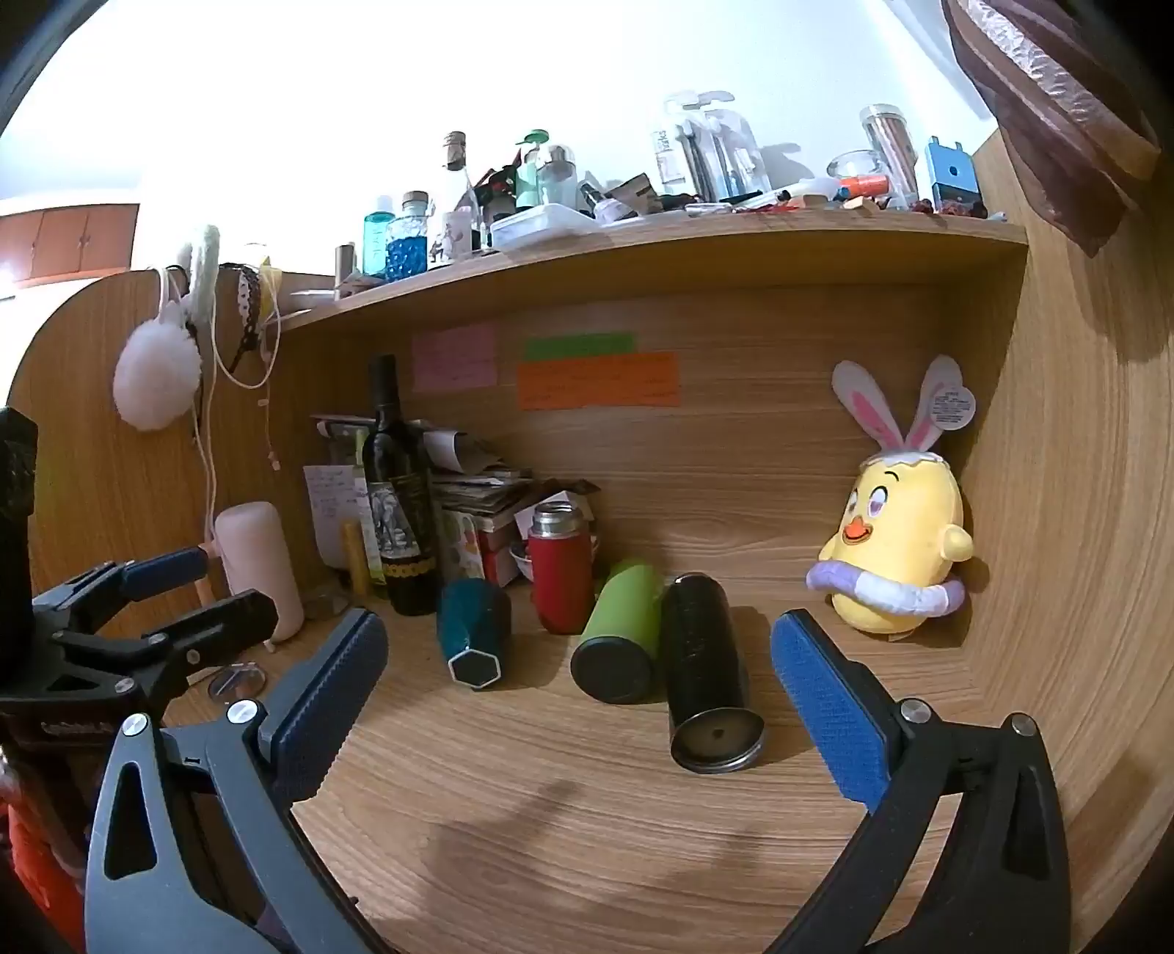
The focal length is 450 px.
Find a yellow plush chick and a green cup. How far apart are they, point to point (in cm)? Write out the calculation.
Yellow plush chick: at (902, 531), depth ≈ 31.5 cm
Green cup: at (613, 660), depth ≈ 32.3 cm
Difference in the image plane ≈ 26.8 cm
Depth difference = 32.3 - 31.5 = 0.8 cm
Straight-line distance = √(difference in the image plane² + depth difference²) = √(26.8² + 0.8²) = 26.8 cm
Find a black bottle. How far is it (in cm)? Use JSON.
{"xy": [393, 455], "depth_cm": 45.4}
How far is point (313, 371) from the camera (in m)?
0.541
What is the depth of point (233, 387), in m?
0.421
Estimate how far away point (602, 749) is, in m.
0.285
